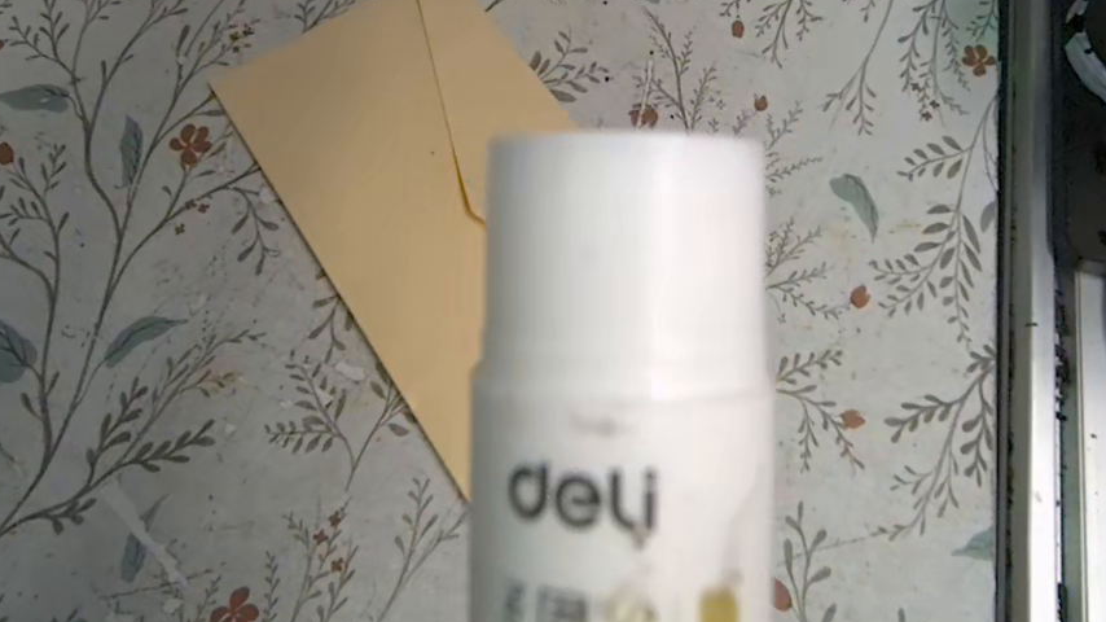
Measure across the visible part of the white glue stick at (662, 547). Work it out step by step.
Real size ≈ 2.2 cm
Endpoints: (470, 546), (769, 548)
Size in pixels = sqrt((769 - 470)^2 + (548 - 546)^2) = 299 px
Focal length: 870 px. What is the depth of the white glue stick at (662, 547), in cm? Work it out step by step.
Distance from the camera = focal length * real size / size in pixels = 870 * 2.2 / 299 = 6.4 cm
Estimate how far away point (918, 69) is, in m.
0.376
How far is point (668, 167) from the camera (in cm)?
6.3
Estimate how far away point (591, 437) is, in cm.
6.0
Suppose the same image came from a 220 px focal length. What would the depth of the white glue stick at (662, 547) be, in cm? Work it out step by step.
Distance from the camera = focal length * real size / size in pixels = 220 * 2.2 / 299 = 1.6 cm
